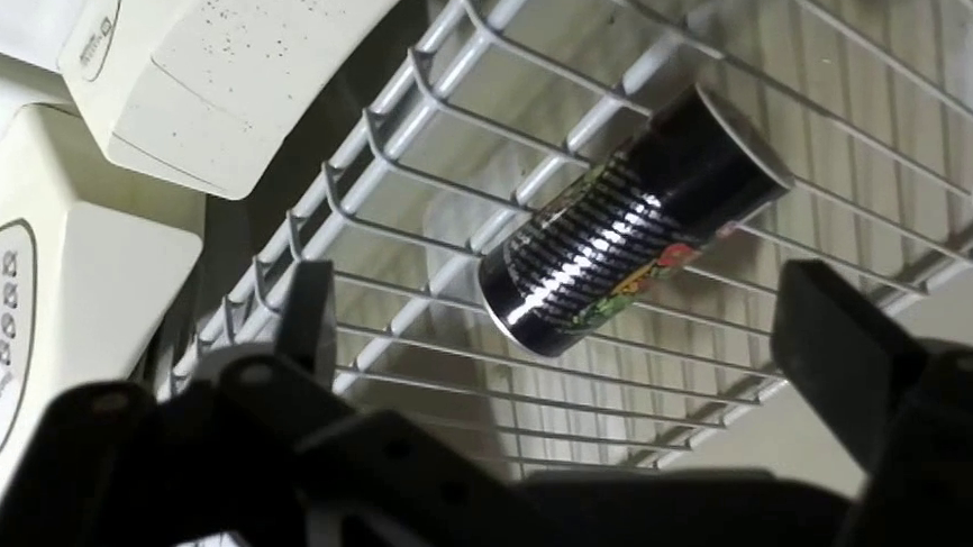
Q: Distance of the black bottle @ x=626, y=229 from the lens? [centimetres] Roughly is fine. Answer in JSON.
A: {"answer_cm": 23}
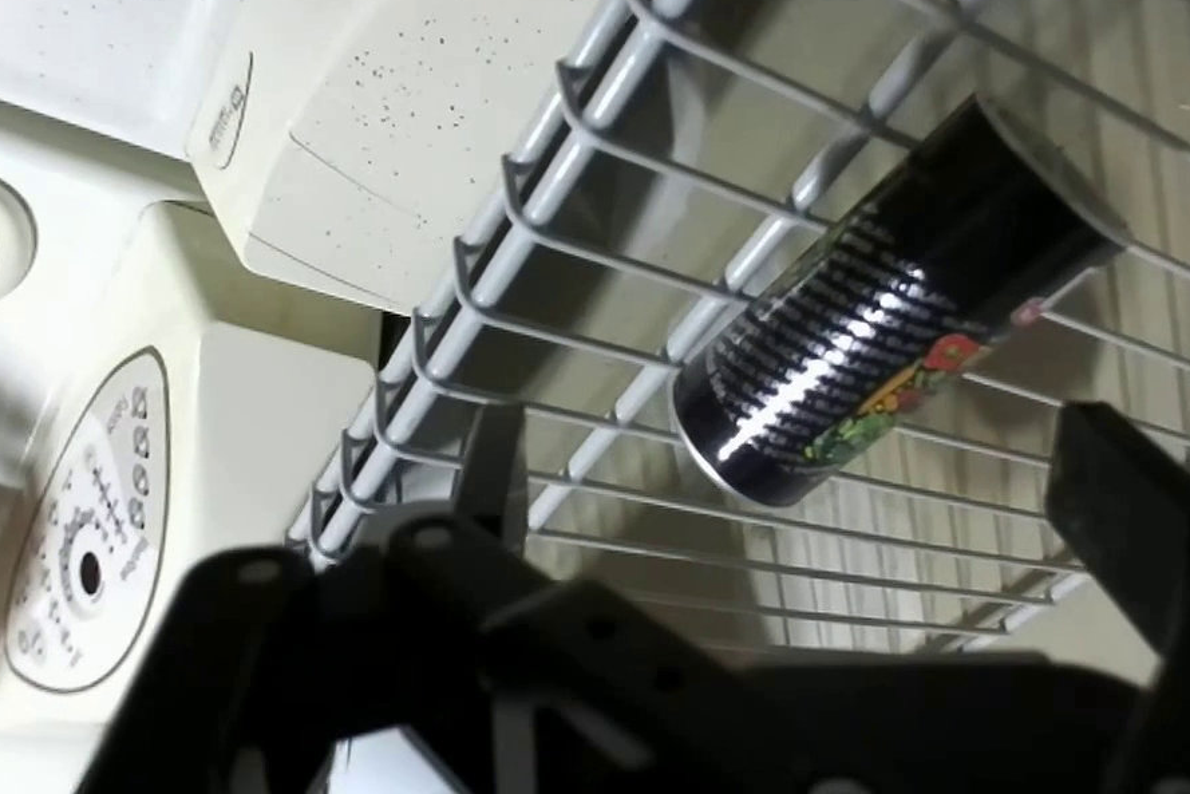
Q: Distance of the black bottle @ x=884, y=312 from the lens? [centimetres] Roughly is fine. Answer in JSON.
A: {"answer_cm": 18}
